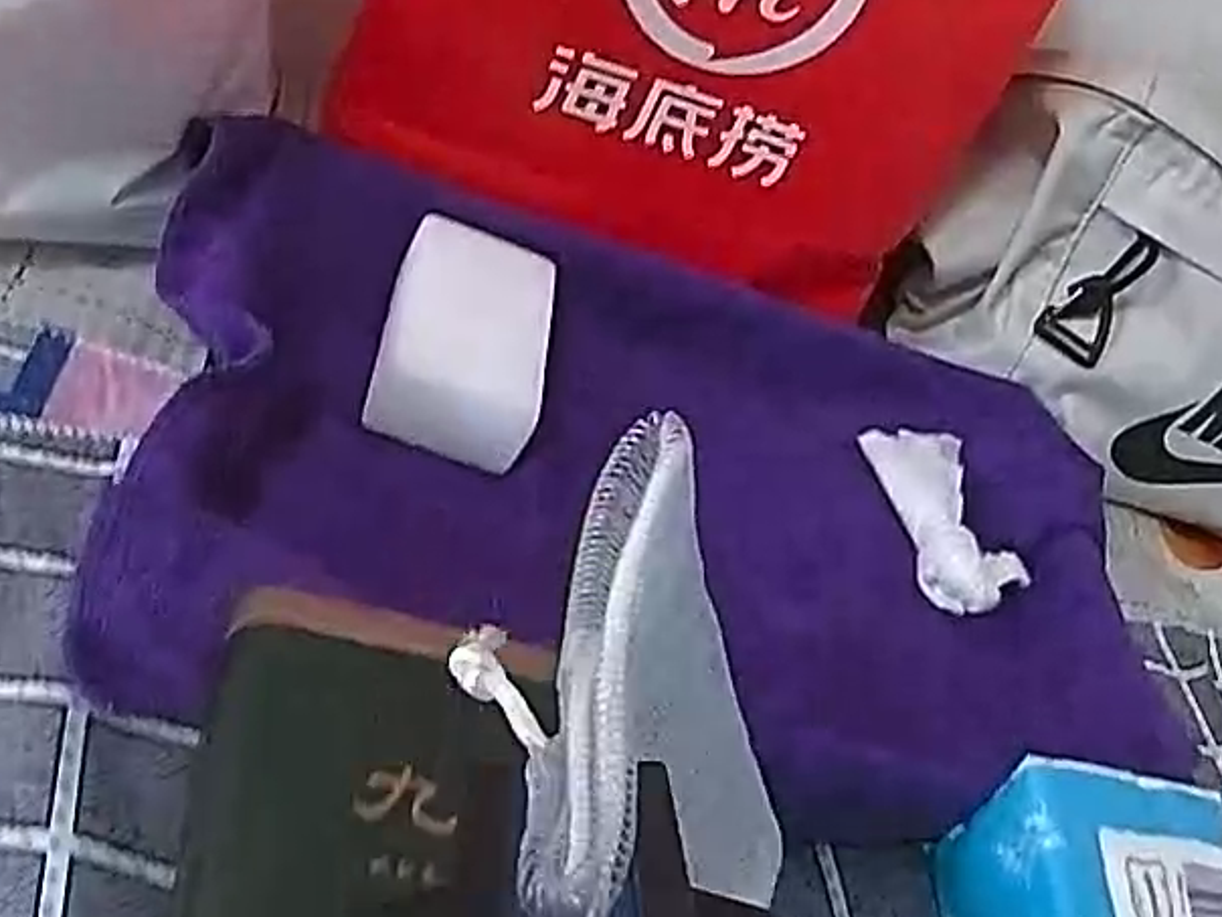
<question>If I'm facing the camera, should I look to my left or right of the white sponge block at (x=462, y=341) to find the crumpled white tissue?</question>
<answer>Left.</answer>
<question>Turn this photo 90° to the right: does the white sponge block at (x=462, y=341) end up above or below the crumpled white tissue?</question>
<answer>Above.</answer>
